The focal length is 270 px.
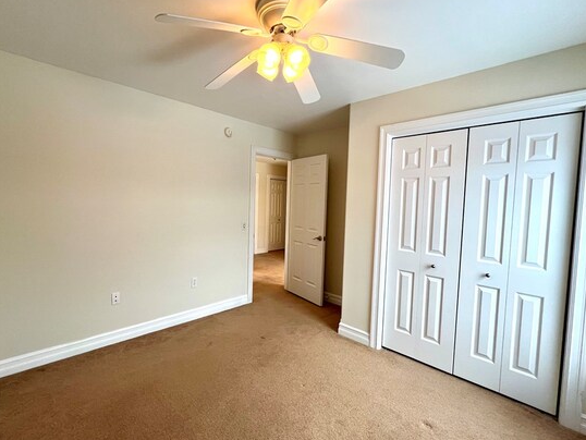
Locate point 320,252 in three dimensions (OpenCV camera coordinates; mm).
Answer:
(345, 420, 3666)

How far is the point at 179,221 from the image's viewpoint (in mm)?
2905

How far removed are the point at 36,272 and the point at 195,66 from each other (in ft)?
6.67

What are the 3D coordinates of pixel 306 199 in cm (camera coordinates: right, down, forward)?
(17, -29, 383)

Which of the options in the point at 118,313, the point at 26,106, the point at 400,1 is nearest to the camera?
the point at 400,1

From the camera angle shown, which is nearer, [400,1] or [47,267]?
[400,1]

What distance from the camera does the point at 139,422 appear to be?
164 cm

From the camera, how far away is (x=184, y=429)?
63.6 inches

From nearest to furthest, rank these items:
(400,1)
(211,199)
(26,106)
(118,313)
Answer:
(400,1)
(26,106)
(118,313)
(211,199)

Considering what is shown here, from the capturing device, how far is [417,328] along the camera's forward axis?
8.12 feet

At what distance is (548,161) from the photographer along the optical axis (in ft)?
6.28

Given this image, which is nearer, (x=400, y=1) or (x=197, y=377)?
(x=400, y=1)

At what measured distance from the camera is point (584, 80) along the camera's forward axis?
5.81ft

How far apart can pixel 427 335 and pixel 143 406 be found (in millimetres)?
2244

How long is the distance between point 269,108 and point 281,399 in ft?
8.76

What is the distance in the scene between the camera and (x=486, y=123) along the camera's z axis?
2092 millimetres

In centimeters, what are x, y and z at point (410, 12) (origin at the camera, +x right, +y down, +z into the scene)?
(60, -108, 145)

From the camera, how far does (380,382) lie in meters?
2.18

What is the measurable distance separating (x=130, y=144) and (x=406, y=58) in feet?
7.92

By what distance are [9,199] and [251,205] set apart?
230cm

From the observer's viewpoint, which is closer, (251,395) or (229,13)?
(229,13)

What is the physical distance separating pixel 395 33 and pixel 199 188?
2.32 meters

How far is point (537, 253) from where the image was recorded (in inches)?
77.7
